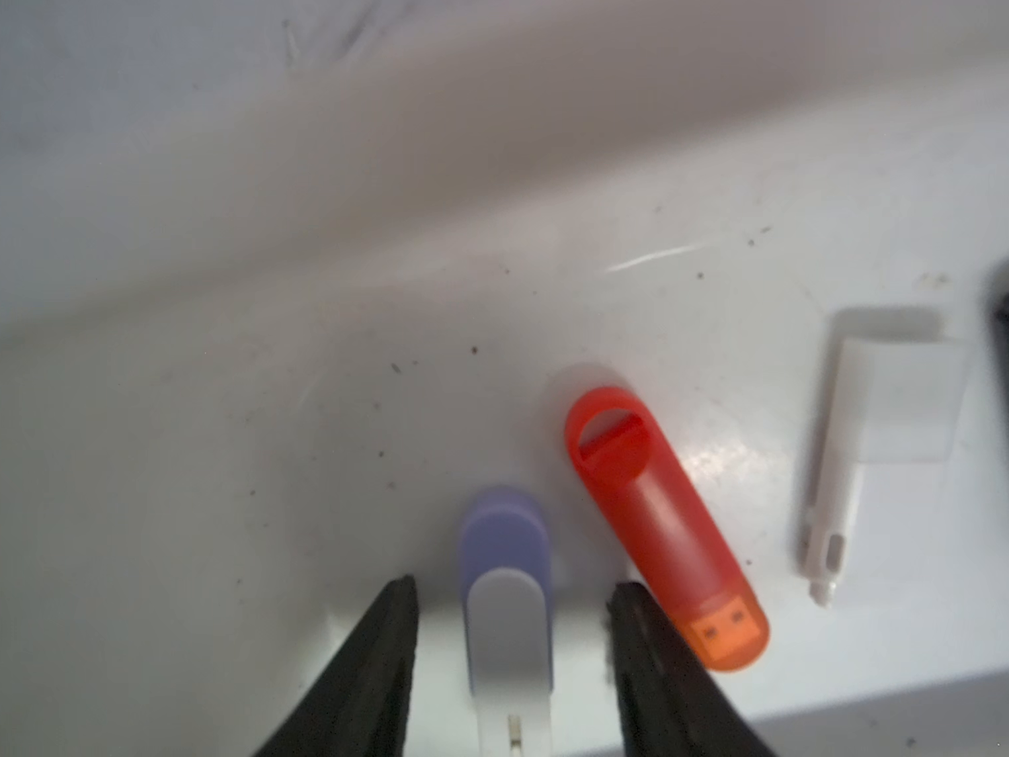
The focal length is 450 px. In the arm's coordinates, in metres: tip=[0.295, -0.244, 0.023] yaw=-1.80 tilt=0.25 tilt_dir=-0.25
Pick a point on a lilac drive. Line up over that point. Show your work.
Lilac drive: at (506, 636)
Spot straight below the gripper: (523, 606)
Error right in the picture ≈ -0.003 m
Error up in the picture ≈ 0.005 m (as if seen from straight overhead; perspective puts the point's pixel below the landing spot)
Picture right, in the arm's axes = (cos(yaw), sin(yaw)) = (cos(-1.80), sin(-1.80)) = (-0.227, -0.974)
Picture up, in the arm's axes = (-sin(yaw), cos(yaw)) = (0.974, -0.227)
Move = error right * picture right + error up * picture up = -0.003 * (-0.227, -0.974) + 0.005 * (0.974, -0.227) = (0.006, 0.002) m
New position = tip + move = (0.295, -0.244) + (0.006, 0.002) = (0.301, -0.242) m
Length of the move = sqrt(0.006^2 + 0.002^2) = 0.006 m
Already lined up (within 0.02 m)? 0.006 < 0.02, so yes
